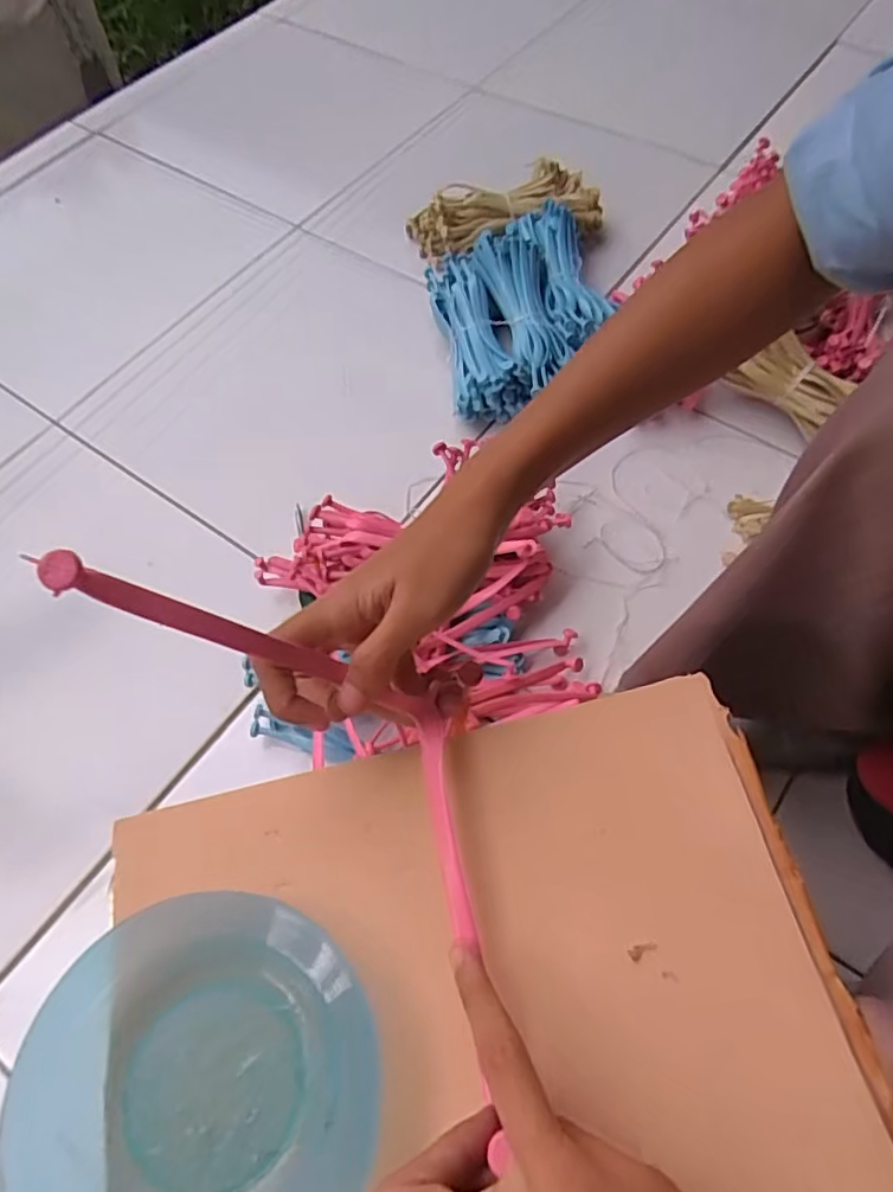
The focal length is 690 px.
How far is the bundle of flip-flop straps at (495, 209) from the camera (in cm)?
83.8
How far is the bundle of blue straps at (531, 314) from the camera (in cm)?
75.2
